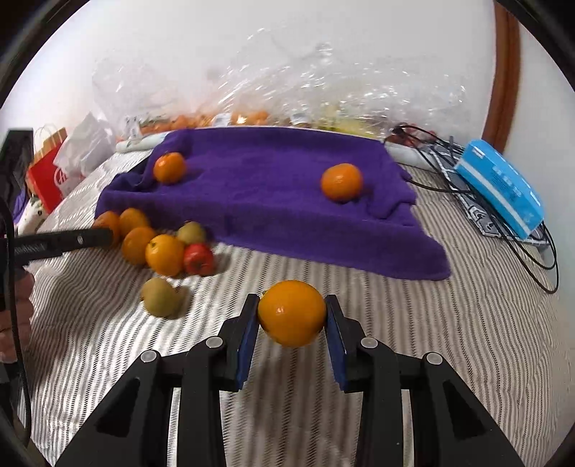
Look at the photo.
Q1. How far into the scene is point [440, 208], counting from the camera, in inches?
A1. Maybe 9.2in.

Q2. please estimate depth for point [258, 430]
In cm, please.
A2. Maybe 8.8cm.

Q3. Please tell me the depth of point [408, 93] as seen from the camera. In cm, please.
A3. 30.3cm, roughly.

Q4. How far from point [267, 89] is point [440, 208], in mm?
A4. About 379mm, straight-line.

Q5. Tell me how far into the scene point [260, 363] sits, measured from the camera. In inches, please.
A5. 4.6in, roughly.

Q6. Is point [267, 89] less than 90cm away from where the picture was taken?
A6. Yes.

